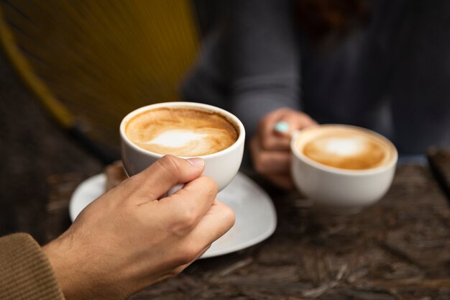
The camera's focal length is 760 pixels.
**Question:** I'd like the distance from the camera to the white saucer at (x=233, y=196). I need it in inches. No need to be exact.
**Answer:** 23 in

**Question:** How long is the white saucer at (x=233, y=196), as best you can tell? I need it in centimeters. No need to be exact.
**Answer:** 16 cm

